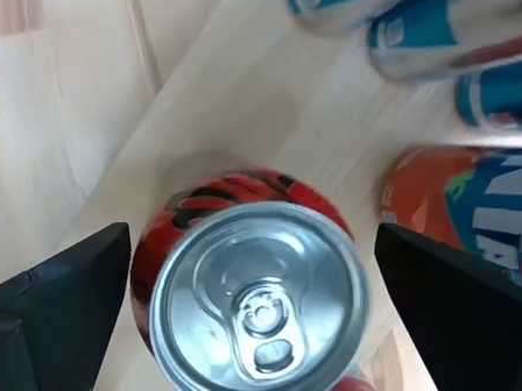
Query: For a person facing the camera, which one is on their left, the orange can near column 487, row 205 or the red can near column 258, row 298?
Result: the orange can
Query: To slide the orange can near column 487, row 205 away from the centre of the photo, which side of it should you push on, left or right?
Result: left
